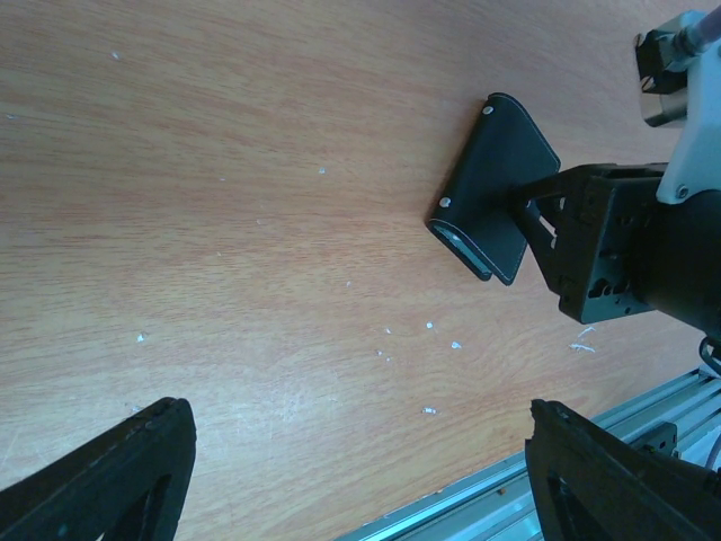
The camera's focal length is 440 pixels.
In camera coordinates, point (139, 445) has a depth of 0.073 meters.
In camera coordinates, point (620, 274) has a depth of 0.194 meters.
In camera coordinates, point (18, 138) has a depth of 0.152 meters.
